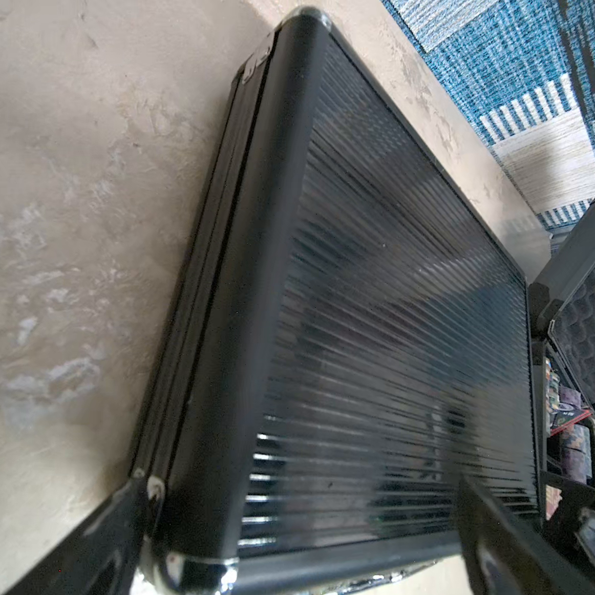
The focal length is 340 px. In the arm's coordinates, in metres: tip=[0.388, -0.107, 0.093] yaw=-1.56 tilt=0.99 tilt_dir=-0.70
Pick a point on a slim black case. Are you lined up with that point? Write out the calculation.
Slim black case: pixel (359, 317)
Where the gripper would land if lowered straight down: (271, 481)
Error right in the image ≈ 0.048 m
Error up in the image ≈ 0.052 m
Image right, in the arm's axes = (cos(yaw), sin(yaw)) = (cos(-1.56), sin(-1.56)) = (0.011, -1.000)
Image up, in the arm's axes = (-sin(yaw), cos(yaw)) = (1.000, 0.011)
Move = error right × image right + error up × image up = 0.048 × (0.011, -1.000) + 0.052 × (1.000, 0.011) = (0.053, -0.047) m
Target = tip + move = (0.388, -0.107) + (0.053, -0.047) = (0.441, -0.154) m
Length of the move = √(0.053² + (-0.047)²) = 0.071 m
Lined up (within 0.02 m)? 0.071 ≥ 0.02, so no
